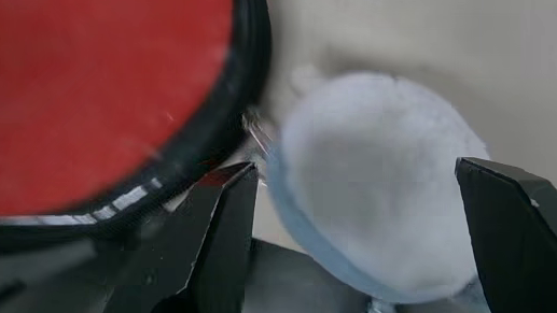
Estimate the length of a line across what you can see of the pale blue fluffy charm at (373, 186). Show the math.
Real span ≈ 6.9 cm
Edge pixels: (362, 292), (386, 75)
Apparent span = √((386 - 362)² + (292 - 75)²) = 218 px
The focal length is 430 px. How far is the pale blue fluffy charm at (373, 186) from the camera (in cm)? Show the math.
Depth = focal length × real span / apparent span = 430 × 6.9 / 218 = 13.6 cm
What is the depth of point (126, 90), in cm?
18.9
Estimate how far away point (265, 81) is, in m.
0.19
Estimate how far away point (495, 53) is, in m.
0.20
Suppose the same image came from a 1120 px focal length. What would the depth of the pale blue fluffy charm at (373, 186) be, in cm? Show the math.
Depth = focal length × real span / apparent span = 1120 × 6.9 / 218 = 35.4 cm
